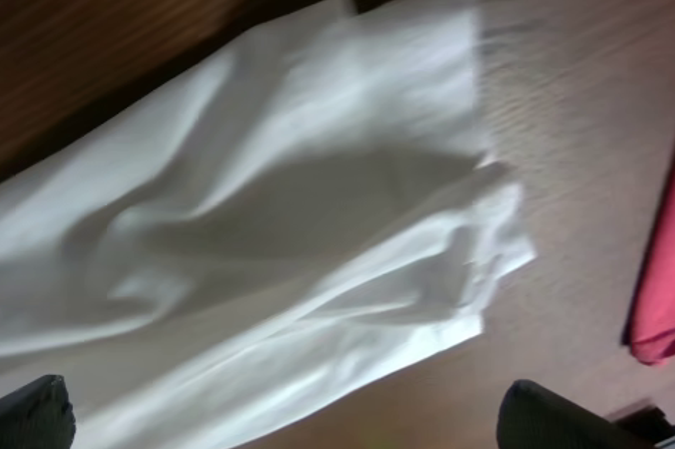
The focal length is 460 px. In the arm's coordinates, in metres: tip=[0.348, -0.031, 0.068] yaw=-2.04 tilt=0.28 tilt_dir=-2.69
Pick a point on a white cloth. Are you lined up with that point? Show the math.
White cloth: at (259, 245)
Going straight down, the gripper lands at: (237, 218)
Offset right in the picture ~ 0.007 m
Offset up in the picture ~ -0.009 m
Picture right, in the arm's axes = (cos(yaw), sin(yaw)) = (cos(-2.04), sin(-2.04)) = (-0.452, -0.892)
Picture up, in the arm's axes = (-sin(yaw), cos(yaw)) = (0.892, -0.452)
Move = offset right * picture right + offset up * picture up = 0.007 * (-0.452, -0.892) + (-0.009) * (0.892, -0.452) = (-0.011, -0.002) m
Target = tip + move = (0.348, -0.031) + (-0.011, -0.002) = (0.337, -0.033) m
Distance to move = sqrt((-0.011)**2 + (-0.002)**2) = 0.011 m
Lined up (within 0.02 m)? 0.011 < 0.02, so yes
